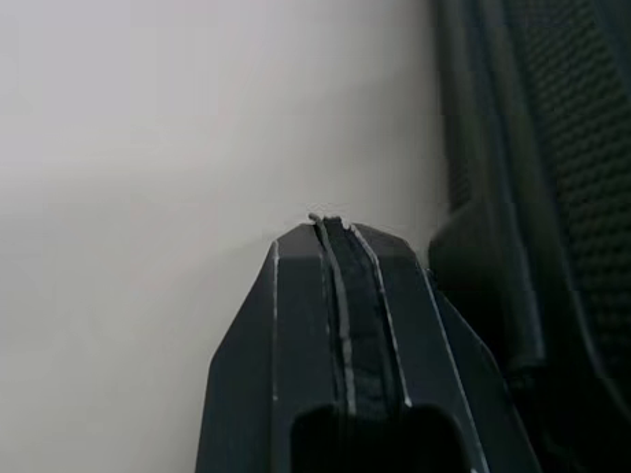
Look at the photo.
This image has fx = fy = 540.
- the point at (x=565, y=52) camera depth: 2.8 in
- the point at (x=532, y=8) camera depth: 3.2 in
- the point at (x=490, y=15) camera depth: 3.5 in
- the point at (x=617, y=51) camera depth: 2.5 in
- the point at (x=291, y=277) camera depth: 2.7 in
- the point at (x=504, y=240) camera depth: 2.6 in
